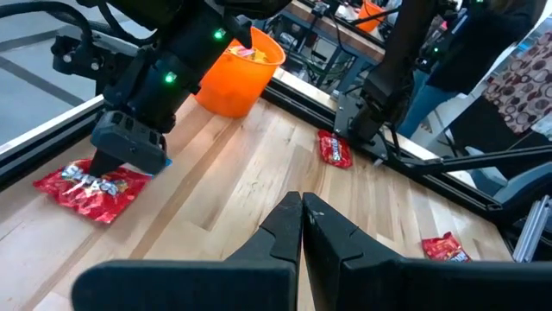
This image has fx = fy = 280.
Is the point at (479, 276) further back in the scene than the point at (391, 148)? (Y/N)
N
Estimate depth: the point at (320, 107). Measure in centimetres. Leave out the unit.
61.3
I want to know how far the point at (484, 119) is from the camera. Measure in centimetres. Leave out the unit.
312.9
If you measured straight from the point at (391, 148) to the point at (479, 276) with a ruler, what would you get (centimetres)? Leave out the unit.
62.5
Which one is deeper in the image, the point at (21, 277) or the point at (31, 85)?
point at (31, 85)
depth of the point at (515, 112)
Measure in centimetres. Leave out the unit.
269.6
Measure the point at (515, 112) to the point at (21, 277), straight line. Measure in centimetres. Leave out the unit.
357.4
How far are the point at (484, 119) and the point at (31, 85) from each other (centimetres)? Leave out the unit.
400.1
